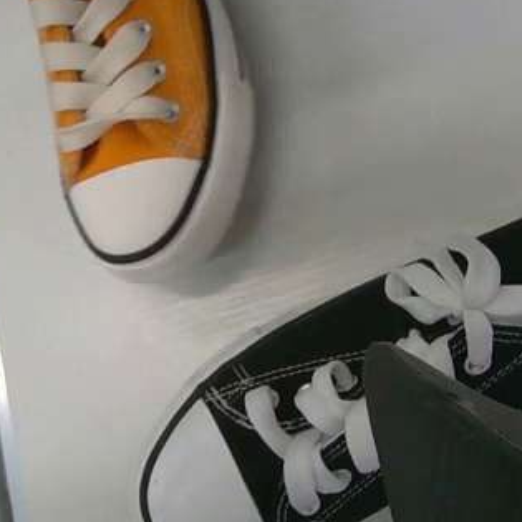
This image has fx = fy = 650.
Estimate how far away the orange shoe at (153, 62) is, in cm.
26.4
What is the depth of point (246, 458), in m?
0.254
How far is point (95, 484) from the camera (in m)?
0.316
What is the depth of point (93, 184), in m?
0.264
